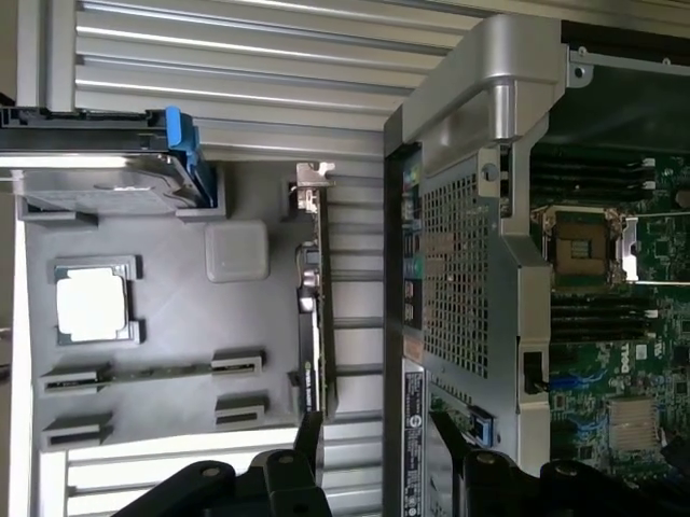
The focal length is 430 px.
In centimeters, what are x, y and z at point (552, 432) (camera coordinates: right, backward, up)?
(18.1, -36.6, -14.7)

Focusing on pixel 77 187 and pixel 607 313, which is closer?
pixel 77 187

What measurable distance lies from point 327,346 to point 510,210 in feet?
0.59

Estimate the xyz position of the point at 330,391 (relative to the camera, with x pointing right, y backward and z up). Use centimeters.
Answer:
(-1.0, -30.2, -9.1)

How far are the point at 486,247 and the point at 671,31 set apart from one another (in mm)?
401

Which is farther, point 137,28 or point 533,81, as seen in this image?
point 137,28

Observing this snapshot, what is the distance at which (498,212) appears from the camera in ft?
0.69

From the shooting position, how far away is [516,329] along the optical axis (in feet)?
0.64

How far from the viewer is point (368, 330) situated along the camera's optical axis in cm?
35.3

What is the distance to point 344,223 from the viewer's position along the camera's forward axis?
35.1 centimetres

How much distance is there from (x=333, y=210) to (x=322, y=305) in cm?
11.4

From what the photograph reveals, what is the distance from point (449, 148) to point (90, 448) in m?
0.34

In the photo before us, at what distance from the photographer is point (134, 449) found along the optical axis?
12.52 inches

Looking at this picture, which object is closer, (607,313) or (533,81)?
(533,81)

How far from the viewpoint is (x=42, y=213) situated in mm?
271

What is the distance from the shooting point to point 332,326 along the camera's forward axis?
0.34 metres

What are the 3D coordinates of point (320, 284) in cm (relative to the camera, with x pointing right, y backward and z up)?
(-1.4, -25.8, -1.3)

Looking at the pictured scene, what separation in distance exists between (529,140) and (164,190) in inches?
7.54

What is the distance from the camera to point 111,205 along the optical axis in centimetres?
25.9

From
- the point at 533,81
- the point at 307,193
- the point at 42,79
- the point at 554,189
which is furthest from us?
the point at 554,189

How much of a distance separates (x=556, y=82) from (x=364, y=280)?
0.20 metres

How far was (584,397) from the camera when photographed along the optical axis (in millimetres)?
373

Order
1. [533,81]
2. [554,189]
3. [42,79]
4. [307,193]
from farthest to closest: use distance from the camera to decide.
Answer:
[554,189] → [42,79] → [307,193] → [533,81]
